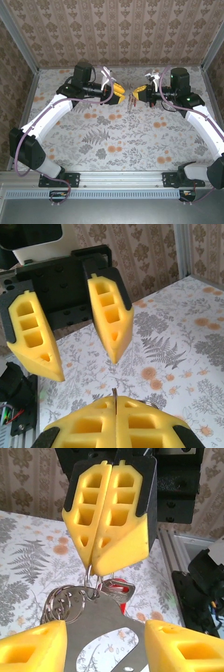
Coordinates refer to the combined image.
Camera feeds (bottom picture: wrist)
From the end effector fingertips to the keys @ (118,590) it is 4.3 cm.
